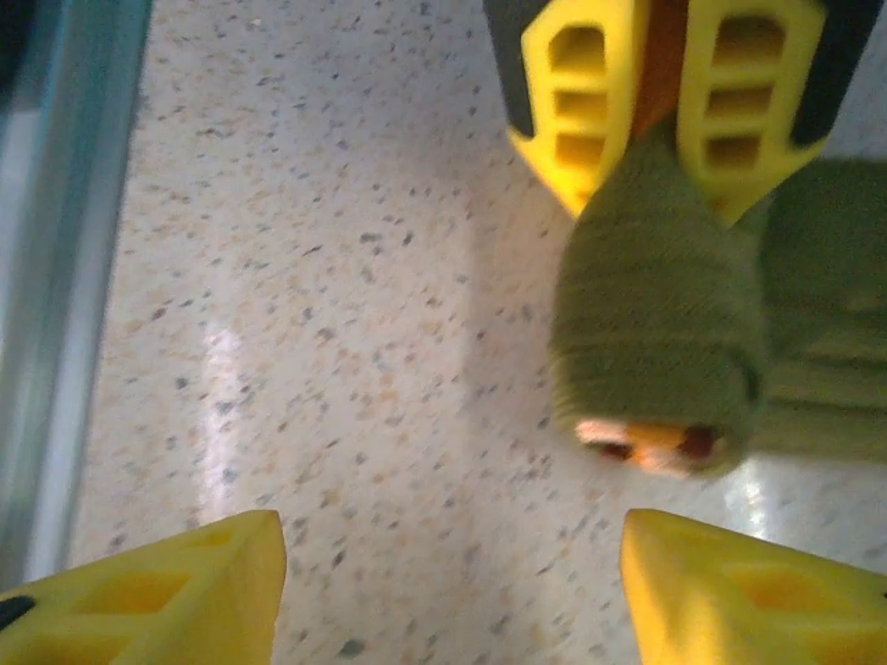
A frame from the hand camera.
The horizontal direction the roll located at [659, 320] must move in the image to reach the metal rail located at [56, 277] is left.
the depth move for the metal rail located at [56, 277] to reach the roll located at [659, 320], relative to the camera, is closer
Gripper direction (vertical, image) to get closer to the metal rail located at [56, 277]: up.
